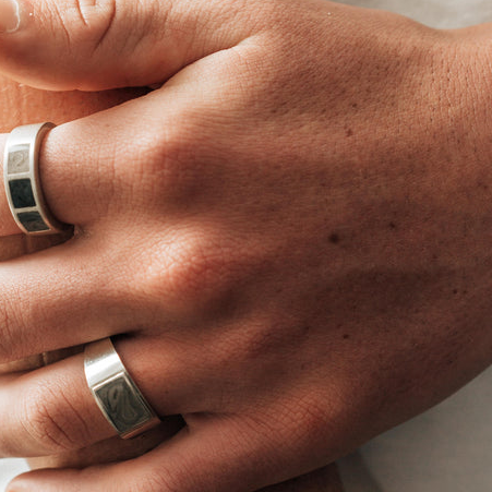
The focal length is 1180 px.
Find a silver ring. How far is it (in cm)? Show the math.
Location: (27, 181)
Edge pixels: (20, 126), (35, 234)
Apparent size = √((35 - 20)² + (234 - 126)²) = 109 px
Physical size ≈ 2.1 cm
Distance from the camera = focal length × physical size / apparent size = 1180 × 2.1 / 109 = 22.7 cm
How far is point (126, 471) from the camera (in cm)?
24.2
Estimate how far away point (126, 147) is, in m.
0.23
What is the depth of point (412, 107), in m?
0.23
